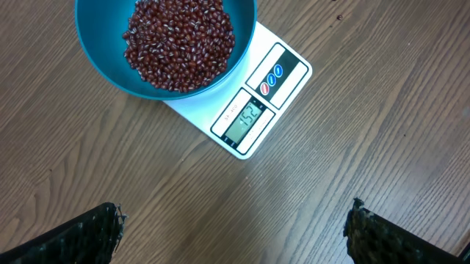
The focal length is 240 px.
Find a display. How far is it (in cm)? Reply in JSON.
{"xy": [250, 114], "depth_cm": 30.1}
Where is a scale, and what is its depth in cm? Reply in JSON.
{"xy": [236, 112], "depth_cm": 29.9}
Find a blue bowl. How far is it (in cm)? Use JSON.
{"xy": [101, 15], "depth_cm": 24.5}
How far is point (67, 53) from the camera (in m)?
0.32
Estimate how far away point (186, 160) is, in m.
0.32
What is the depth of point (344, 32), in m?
0.32
